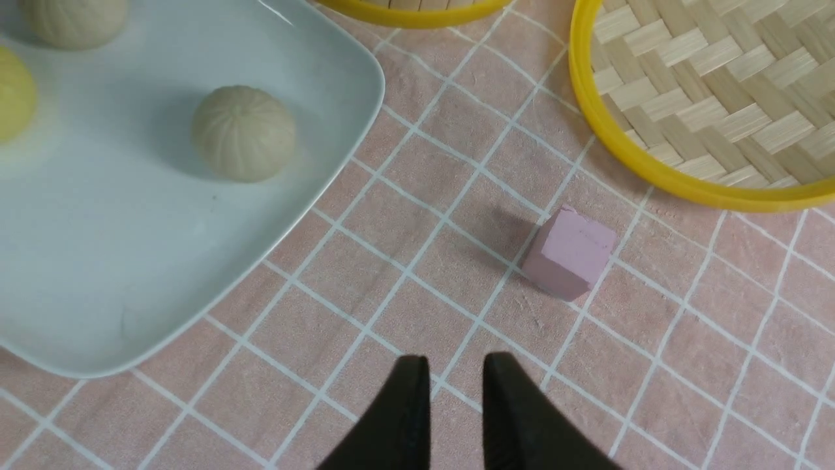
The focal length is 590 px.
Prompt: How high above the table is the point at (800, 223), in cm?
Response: Its height is 0.0 cm.

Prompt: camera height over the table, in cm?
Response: It's 31.0 cm up.

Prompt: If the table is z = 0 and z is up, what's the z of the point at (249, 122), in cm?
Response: Its height is 4.3 cm.

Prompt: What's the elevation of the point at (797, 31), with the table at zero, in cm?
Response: It's 3.9 cm up.

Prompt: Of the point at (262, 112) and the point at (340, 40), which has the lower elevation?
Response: It's the point at (340, 40).

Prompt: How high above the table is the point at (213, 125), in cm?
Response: It's 4.1 cm up.

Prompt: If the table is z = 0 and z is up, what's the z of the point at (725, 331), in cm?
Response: It's 0.0 cm up.

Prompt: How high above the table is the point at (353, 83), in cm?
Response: It's 1.6 cm up.

